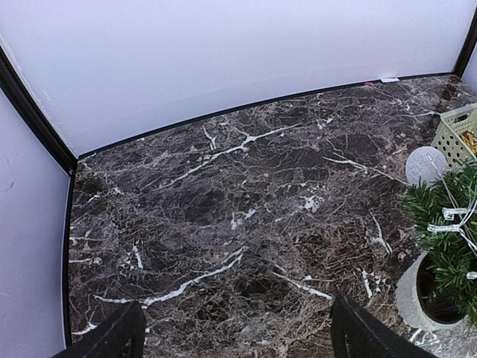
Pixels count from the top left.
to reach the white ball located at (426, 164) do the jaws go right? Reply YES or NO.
YES
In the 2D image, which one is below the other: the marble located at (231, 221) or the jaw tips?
the jaw tips
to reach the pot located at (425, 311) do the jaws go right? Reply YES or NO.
YES
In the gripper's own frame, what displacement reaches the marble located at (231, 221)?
left: 0.005 metres, down: 0.115 metres and forward: 0.246 metres
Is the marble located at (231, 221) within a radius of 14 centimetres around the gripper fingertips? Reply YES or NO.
NO
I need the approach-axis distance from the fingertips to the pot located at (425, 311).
0.060 metres
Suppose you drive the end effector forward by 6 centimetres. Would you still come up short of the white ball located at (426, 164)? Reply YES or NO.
YES
